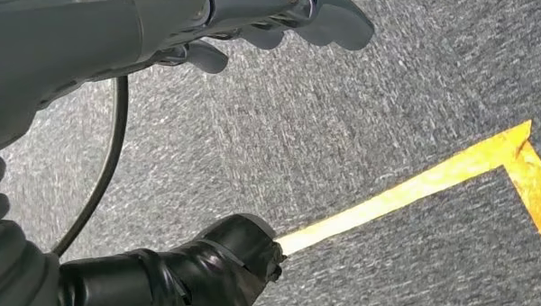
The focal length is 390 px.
Is distance camera to the spot at (418, 187) smaller than 11 centimetres? Answer yes or no.
Answer:
no
Camera-to-spot at (422, 97) range?
Answer:
approximately 17.9 centimetres
Find the carpet floor. Give the pixel, then the depth in centimetres.
Answer:
(430, 81), 17.9 centimetres
